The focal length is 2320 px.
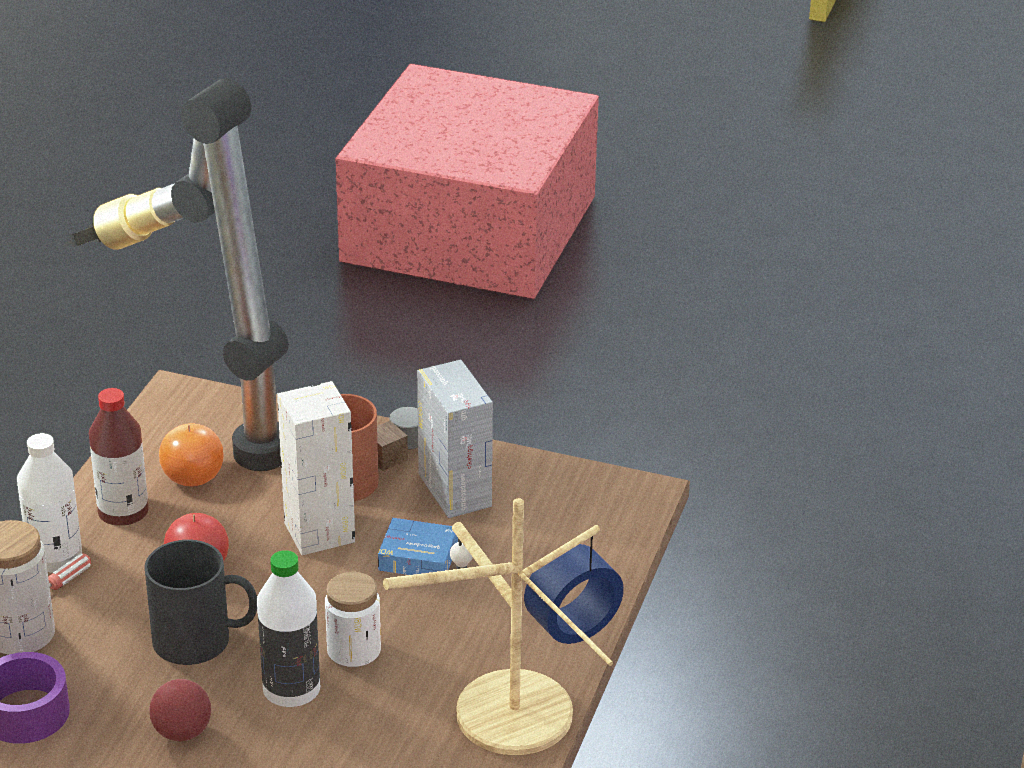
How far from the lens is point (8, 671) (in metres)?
2.591

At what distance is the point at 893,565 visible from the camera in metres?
3.830

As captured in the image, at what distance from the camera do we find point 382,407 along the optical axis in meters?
4.171

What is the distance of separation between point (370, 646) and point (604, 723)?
95.4cm

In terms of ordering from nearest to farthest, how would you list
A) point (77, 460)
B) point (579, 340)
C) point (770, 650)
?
point (770, 650)
point (77, 460)
point (579, 340)

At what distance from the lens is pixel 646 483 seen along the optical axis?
2.939 meters

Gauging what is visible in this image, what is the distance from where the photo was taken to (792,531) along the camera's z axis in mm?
3899

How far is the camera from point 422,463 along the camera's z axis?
2922mm

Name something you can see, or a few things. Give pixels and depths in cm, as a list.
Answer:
- jar [352, 619]: 260.4 cm

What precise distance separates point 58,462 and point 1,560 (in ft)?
0.601

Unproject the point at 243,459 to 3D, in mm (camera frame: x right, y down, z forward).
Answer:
(-341, 96, 2941)

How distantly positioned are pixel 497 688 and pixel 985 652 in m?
1.302

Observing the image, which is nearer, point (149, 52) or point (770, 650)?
point (770, 650)

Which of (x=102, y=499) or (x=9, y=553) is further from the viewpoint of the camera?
(x=102, y=499)

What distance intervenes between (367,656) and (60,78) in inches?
111.85

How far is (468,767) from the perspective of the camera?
2525 mm

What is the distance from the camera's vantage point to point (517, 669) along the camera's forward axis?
2.544 metres

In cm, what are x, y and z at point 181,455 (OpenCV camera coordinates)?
(-41.0, 8.9, 287.4)
